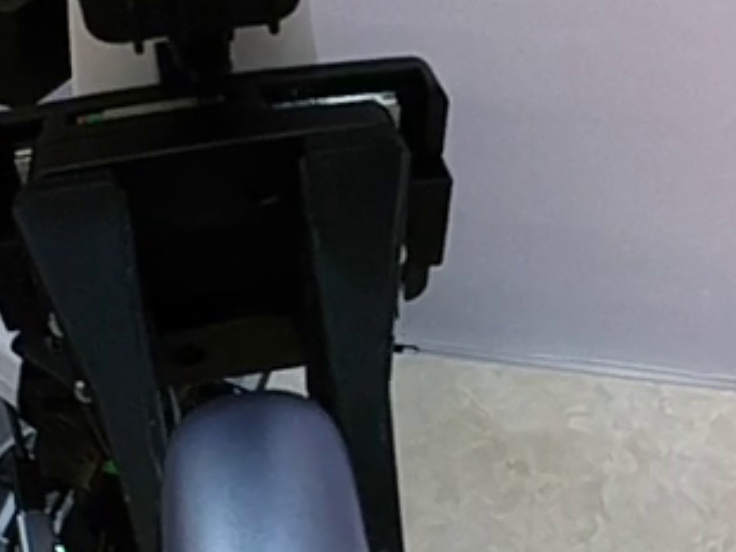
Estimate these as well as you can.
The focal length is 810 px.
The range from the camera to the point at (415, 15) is 46cm.
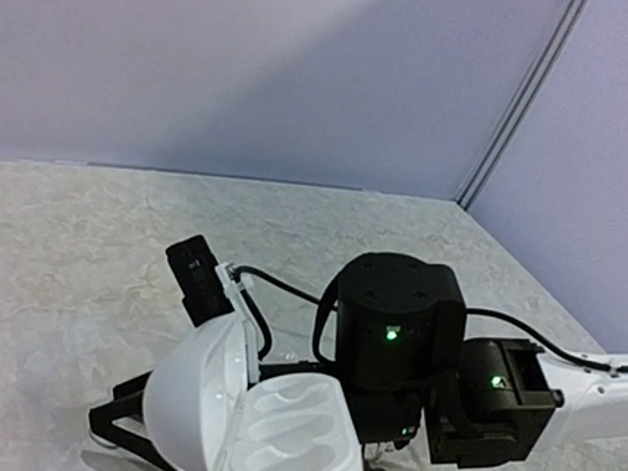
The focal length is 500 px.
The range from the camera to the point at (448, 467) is 41cm.
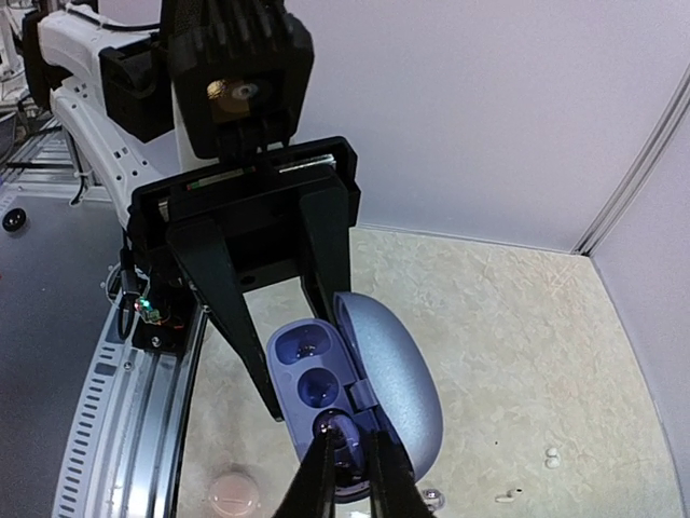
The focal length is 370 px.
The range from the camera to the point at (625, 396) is 45cm.
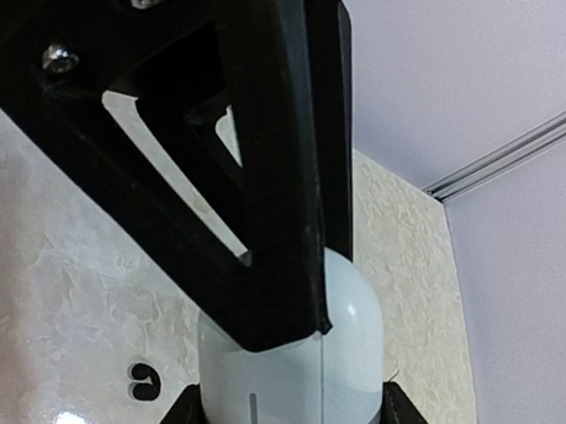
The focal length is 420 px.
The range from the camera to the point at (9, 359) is 22cm.
